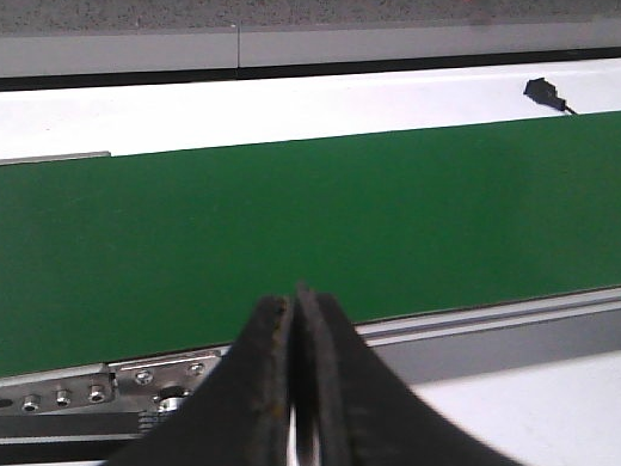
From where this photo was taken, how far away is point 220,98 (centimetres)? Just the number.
53.9
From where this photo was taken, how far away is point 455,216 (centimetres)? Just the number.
35.9
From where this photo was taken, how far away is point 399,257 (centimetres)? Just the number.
33.3
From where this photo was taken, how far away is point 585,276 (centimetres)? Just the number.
33.3
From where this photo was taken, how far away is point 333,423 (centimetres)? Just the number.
7.6
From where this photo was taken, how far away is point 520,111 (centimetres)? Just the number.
56.0
